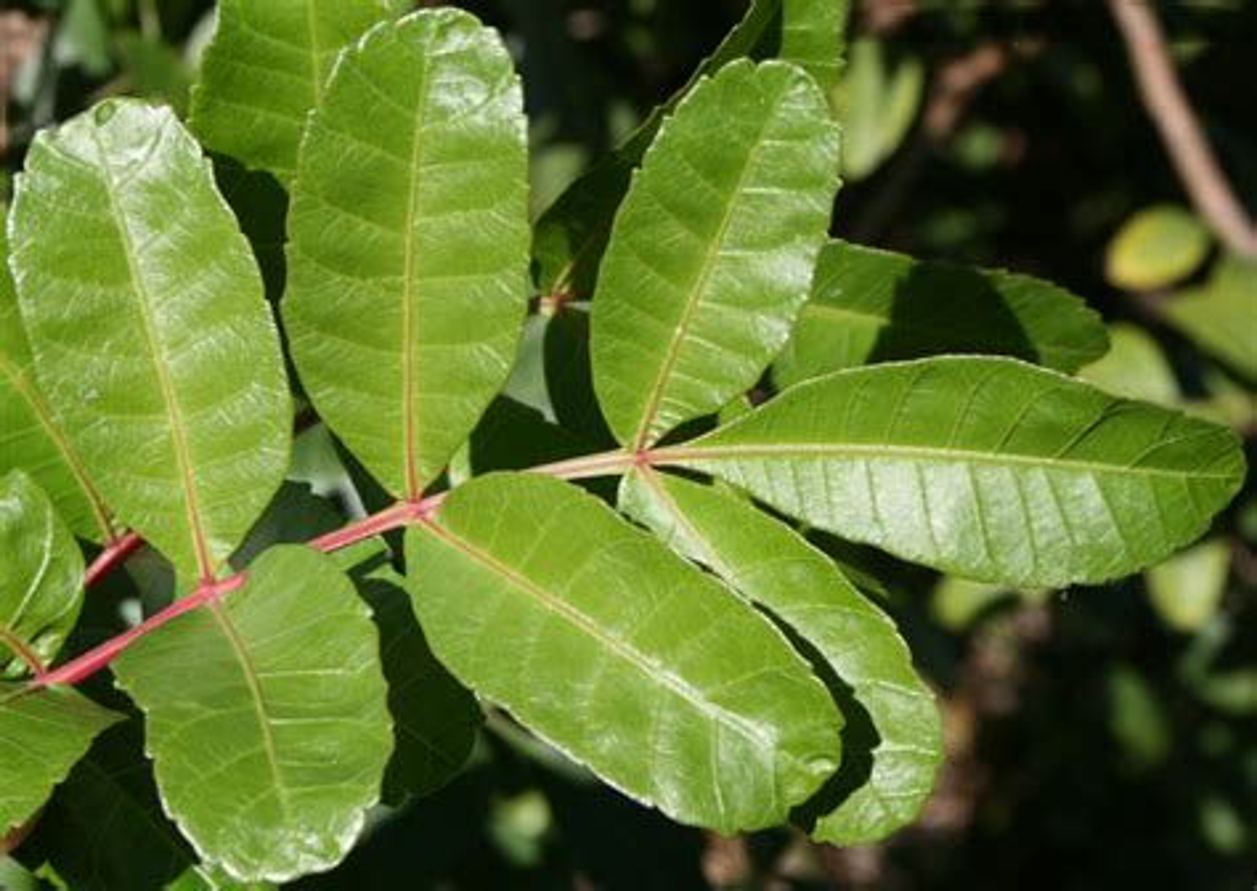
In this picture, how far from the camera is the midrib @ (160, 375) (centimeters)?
27.7
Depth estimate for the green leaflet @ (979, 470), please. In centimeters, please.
27.8
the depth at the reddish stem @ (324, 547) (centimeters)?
28.6
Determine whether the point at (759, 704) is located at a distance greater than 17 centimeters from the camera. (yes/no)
Yes
